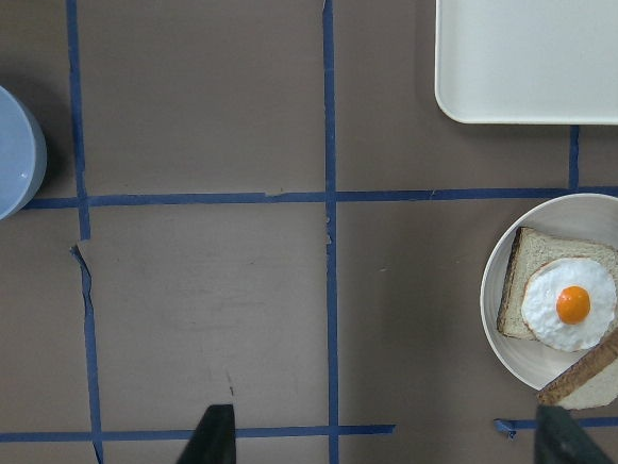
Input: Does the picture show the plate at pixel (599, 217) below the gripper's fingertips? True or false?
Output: False.
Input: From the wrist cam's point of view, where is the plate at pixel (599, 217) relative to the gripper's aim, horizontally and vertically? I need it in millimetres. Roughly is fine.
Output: You'd go 233mm right and 43mm up.
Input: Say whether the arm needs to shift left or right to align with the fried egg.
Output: Should be right.
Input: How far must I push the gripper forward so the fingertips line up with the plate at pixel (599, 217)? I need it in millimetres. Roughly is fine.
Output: Roughly 326mm ahead of the tips.
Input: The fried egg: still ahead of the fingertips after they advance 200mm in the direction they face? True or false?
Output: True.
